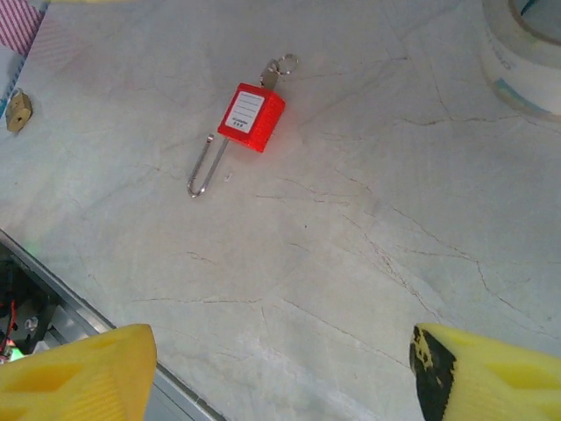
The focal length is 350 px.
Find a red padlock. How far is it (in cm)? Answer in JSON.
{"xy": [256, 109], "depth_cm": 26.4}
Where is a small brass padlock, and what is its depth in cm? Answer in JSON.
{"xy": [18, 111], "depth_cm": 50.5}
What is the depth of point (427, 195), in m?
0.208
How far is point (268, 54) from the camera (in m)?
0.300
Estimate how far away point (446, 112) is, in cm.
21.4
